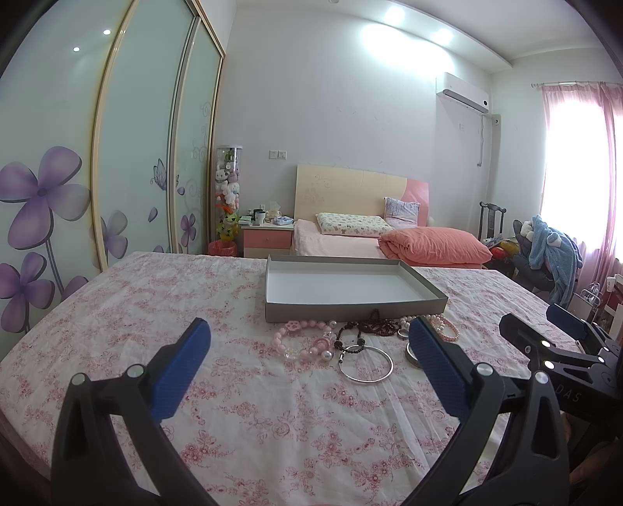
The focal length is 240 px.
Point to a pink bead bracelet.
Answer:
[300,338]

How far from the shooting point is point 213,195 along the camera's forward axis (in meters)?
2.27

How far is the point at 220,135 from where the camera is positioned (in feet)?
6.80

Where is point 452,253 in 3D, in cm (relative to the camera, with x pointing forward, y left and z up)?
(129.5, -87.9, 0.5)

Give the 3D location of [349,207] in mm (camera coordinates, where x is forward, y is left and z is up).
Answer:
(2385, -401, 476)

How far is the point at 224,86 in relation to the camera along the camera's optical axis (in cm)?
189.8

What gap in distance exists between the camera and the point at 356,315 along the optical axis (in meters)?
0.36

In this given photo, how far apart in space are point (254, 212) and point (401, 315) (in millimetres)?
2018

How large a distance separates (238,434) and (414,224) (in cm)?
247.8

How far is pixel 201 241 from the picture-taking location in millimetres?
2130

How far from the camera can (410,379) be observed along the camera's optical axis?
247 mm

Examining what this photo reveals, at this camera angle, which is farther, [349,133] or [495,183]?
[495,183]

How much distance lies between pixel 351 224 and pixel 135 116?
5.922 ft

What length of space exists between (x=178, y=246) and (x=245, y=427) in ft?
5.60

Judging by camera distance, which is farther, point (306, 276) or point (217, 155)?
point (217, 155)

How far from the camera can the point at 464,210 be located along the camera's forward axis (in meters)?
2.64

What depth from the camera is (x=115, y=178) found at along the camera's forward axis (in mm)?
786

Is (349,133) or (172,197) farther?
(349,133)
